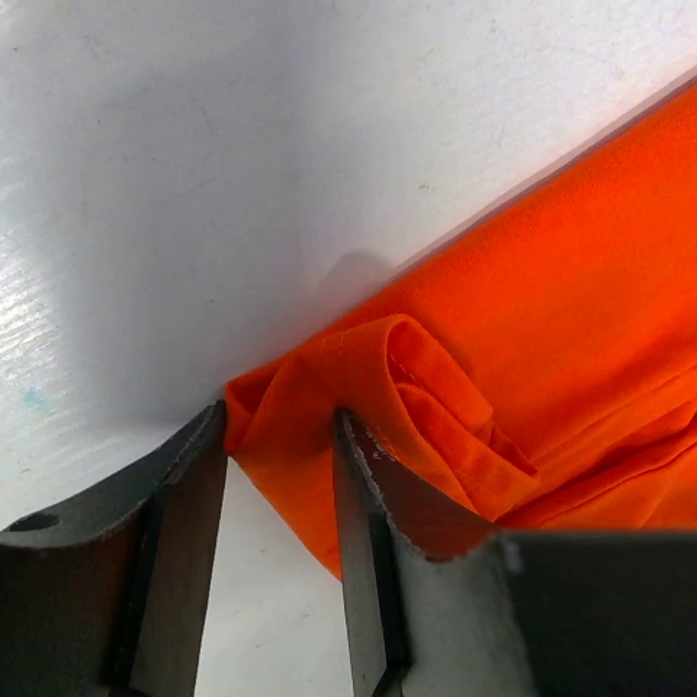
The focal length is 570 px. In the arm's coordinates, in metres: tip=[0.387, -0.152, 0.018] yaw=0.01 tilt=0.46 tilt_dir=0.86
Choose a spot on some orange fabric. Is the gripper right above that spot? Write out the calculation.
Orange fabric: at (567, 369)
Spot straight below the gripper: (278, 419)
Error right in the image ~ 0.093 m
Error up in the image ~ -0.003 m
Image right, in the arm's axes = (cos(yaw), sin(yaw)) = (cos(0.01), sin(0.01)) = (1.000, 0.010)
Image up, in the arm's axes = (-sin(yaw), cos(yaw)) = (-0.010, 1.000)
Move = error right * image right + error up * image up = 0.093 * (1.000, 0.010) + (-0.003) * (-0.010, 1.000) = (0.093, -0.002) m
Goal = tip + move = (0.387, -0.152) + (0.093, -0.002) = (0.480, -0.154) m
Length of the move = sqrt(0.093**2 + (-0.002)**2) = 0.093 m
Lined up (within 0.02 m)? 0.093 >= 0.02, so no
